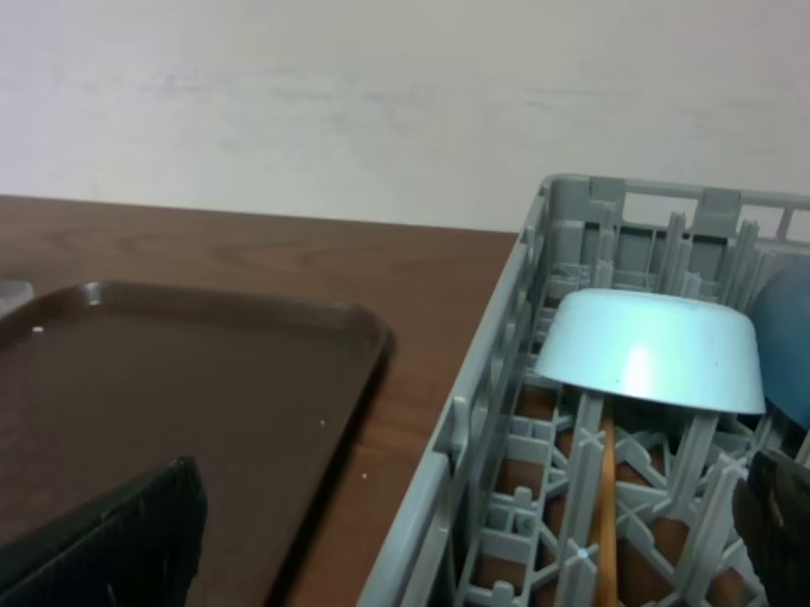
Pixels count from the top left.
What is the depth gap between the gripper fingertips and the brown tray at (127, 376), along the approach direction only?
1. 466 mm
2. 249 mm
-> 2
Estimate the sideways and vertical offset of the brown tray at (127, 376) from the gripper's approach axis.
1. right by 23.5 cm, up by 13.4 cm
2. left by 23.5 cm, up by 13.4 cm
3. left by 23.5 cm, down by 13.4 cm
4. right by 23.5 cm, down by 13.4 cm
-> 3
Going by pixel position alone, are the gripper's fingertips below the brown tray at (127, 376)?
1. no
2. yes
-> 2
